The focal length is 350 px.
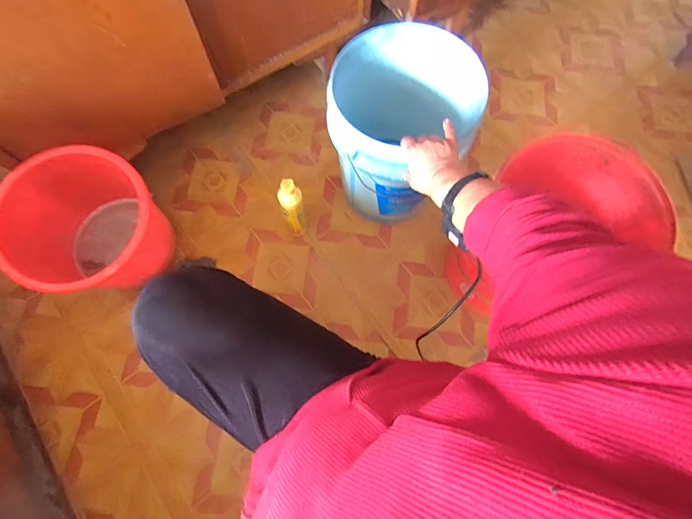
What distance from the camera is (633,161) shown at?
2.132 feet

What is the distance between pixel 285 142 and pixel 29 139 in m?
0.62

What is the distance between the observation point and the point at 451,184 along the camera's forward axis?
513 millimetres

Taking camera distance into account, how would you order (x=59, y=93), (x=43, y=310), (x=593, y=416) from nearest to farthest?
(x=593, y=416) < (x=59, y=93) < (x=43, y=310)

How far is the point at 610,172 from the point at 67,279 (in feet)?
3.97

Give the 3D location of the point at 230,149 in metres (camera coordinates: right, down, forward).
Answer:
(-0.362, -0.344, 1.091)

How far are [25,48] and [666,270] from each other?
915mm

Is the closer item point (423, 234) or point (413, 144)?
point (413, 144)

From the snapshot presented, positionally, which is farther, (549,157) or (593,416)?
(549,157)

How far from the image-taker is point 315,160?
111.0cm

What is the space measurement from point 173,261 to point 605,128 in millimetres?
1455

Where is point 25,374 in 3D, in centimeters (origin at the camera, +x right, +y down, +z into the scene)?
(-80.4, 28.8, 86.0)

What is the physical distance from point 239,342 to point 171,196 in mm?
769

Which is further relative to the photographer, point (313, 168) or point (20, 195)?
point (313, 168)

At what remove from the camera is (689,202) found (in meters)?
1.05

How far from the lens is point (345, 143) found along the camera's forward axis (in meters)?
0.73

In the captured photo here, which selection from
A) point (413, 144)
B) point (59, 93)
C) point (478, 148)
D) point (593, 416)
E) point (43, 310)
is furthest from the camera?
point (478, 148)

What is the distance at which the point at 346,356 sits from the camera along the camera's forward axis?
20.71 inches

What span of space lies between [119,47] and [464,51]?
0.67 meters

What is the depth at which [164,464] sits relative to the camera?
81.1 cm

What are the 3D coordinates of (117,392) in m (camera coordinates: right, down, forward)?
(-0.581, 0.338, 0.874)

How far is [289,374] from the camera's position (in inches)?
18.03

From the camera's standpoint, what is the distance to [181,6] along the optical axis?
0.65m
